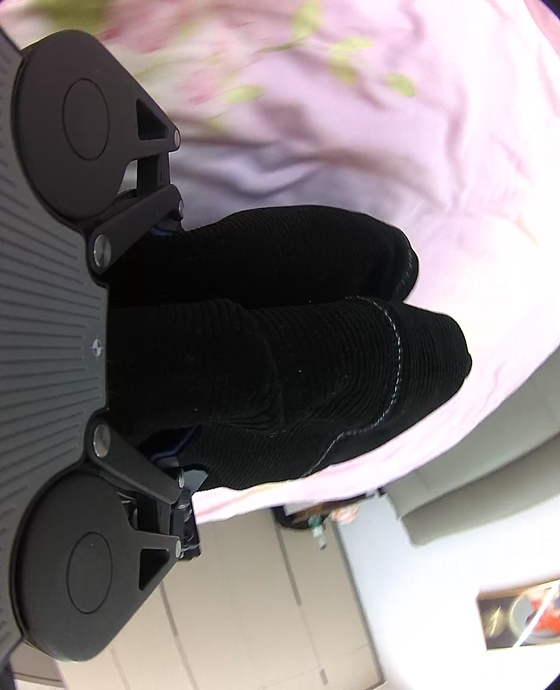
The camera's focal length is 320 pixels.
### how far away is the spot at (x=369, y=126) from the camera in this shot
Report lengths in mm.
153 mm.

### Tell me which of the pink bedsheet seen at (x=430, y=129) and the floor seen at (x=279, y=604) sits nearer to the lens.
The pink bedsheet.

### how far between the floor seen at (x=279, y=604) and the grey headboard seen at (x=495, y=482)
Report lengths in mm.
1515 mm.

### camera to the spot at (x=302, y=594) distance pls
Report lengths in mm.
1663 mm.

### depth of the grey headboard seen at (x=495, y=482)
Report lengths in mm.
938 mm.

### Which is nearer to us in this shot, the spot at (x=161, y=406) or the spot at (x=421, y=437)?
The spot at (x=161, y=406).

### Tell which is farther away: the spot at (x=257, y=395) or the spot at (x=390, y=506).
The spot at (x=390, y=506).

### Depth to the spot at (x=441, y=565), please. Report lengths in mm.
1227 mm.

